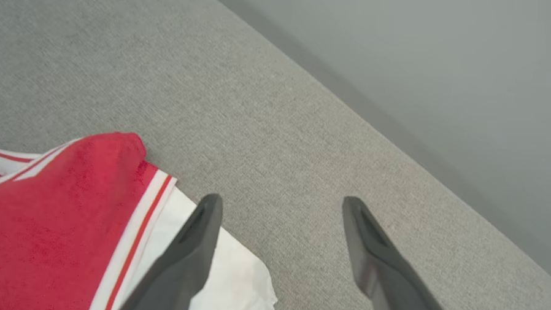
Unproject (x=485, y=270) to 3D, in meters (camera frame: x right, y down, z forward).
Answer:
(0.194, 0.107, 0.271)

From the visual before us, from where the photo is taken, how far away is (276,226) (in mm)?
240

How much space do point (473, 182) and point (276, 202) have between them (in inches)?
17.01

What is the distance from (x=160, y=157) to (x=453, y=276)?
0.272m

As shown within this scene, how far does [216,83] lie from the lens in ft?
0.940

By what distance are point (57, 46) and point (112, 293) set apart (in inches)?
8.78

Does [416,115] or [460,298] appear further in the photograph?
[416,115]

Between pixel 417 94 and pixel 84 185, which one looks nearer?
pixel 84 185

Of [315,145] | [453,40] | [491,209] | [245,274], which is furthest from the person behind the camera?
[491,209]

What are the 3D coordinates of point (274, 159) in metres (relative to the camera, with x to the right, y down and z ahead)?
(-0.001, 0.005, 0.266)

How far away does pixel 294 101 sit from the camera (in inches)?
11.93

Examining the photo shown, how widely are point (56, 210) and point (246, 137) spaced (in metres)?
0.150

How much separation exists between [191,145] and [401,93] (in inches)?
14.90

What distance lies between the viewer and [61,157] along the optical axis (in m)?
0.193

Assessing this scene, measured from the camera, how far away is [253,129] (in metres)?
0.274

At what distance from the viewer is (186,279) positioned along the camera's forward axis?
0.242 ft

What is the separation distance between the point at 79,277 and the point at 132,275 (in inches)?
1.20

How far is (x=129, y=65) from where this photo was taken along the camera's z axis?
0.896 ft

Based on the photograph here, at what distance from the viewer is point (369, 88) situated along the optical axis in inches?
20.93

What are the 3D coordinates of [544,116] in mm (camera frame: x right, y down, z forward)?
(335, -48, 375)

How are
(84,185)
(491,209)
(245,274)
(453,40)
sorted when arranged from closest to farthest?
(84,185), (245,274), (453,40), (491,209)

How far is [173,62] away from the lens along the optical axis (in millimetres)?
285

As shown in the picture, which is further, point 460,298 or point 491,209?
point 491,209
